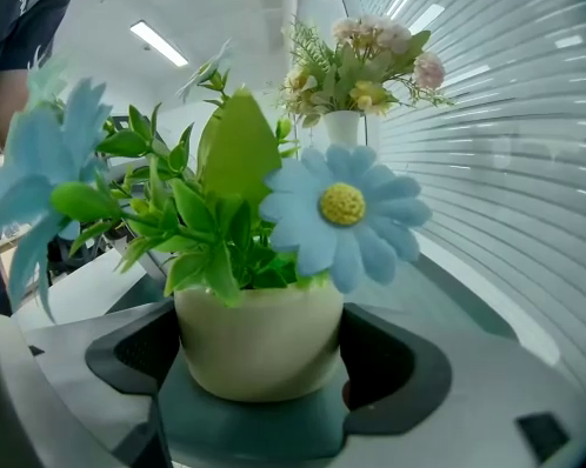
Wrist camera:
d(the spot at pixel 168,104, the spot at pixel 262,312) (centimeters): 331
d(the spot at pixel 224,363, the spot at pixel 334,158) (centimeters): 11
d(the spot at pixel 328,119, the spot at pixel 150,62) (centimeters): 298
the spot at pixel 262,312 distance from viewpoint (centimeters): 7
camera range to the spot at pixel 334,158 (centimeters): 8
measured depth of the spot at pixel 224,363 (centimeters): 7
